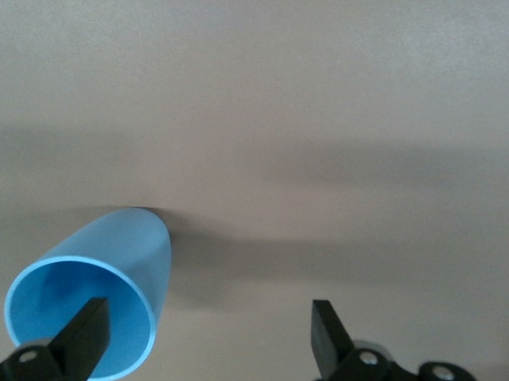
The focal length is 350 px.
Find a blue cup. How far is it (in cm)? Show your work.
Pixel: (116, 258)
Opposite edges: (42, 257), (159, 317)
Apparent size = √((159 - 42)² + (317 - 257)²) = 131 px
Physical size ≈ 6.8 cm
Distance from the camera = focal length × physical size / apparent size = 350 × 6.8 / 131 = 18.2 cm
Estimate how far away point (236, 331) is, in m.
0.30
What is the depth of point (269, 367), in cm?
31.5
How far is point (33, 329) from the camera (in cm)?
19.1
